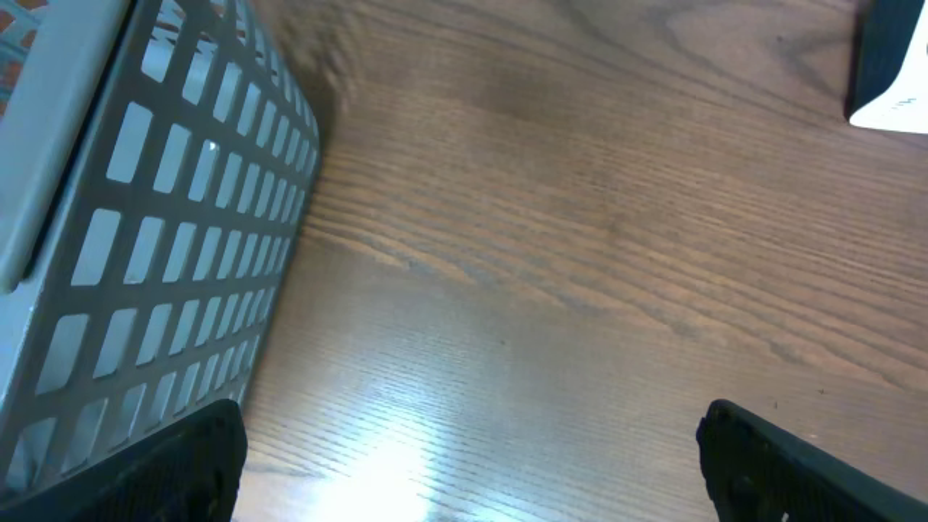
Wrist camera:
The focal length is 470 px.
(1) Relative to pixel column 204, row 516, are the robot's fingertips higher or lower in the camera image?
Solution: higher
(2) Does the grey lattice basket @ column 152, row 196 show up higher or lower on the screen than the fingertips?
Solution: higher
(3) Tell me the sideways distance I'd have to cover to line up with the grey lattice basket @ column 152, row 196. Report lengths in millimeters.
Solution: left: 118 millimeters
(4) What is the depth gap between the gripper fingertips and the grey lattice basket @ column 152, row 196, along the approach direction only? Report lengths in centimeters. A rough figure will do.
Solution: 10 centimeters
